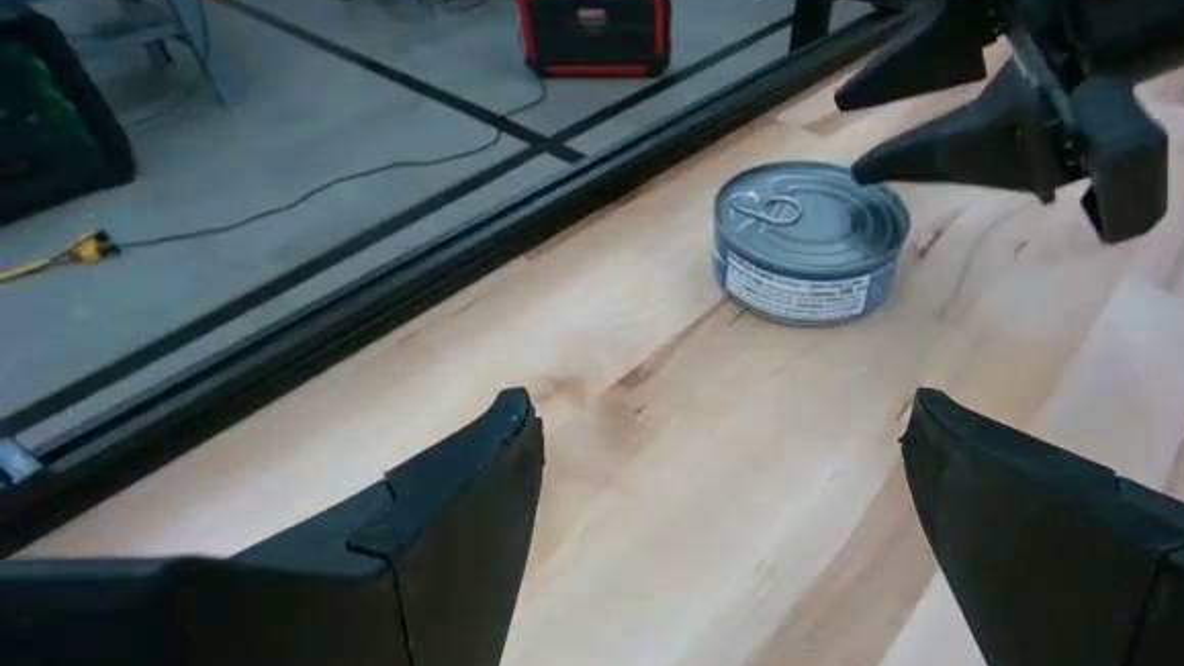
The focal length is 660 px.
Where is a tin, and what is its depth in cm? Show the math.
Position in the image: (810, 246)
Edges: (714, 243), (904, 243)
Size in pixels = 904 − 714 = 190 px
Physical size ≈ 8.2 cm
Distance = focal length × physical size / size in pixels = 660 × 8.2 / 190 = 28.5 cm
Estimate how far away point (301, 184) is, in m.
2.077
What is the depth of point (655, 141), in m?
0.392
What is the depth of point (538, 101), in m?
2.445
